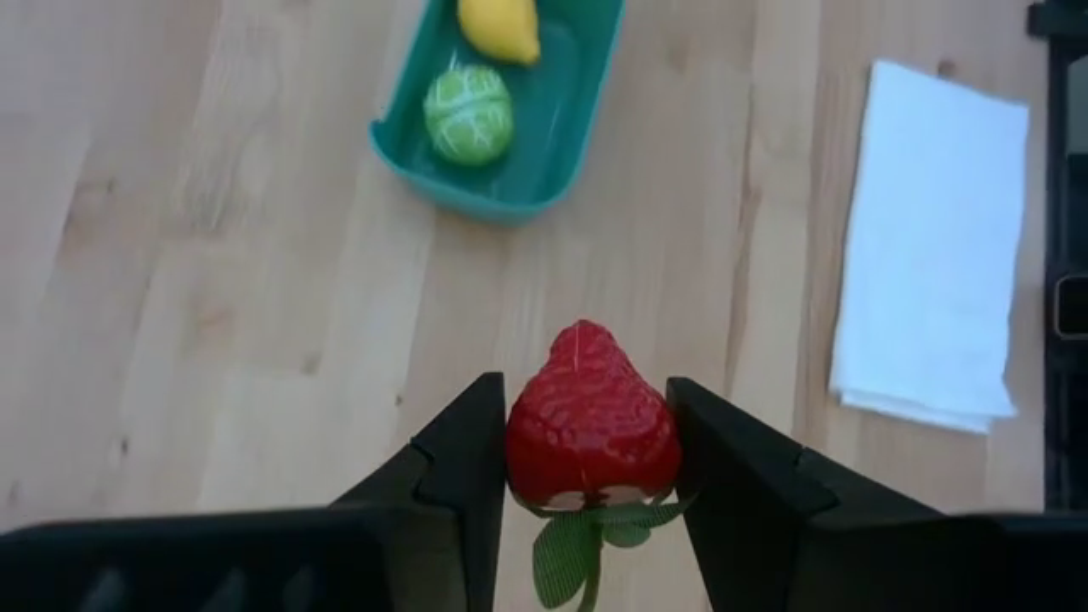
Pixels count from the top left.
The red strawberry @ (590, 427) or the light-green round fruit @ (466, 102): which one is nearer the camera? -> That's the red strawberry.
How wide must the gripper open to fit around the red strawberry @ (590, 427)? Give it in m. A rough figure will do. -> Best guess: 0.03 m.
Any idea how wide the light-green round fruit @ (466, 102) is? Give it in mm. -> Best guess: 44 mm.
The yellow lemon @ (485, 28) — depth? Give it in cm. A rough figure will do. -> Close to 30 cm.
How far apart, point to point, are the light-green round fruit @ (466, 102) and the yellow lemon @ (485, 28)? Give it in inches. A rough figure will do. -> Straight line: 2 in.
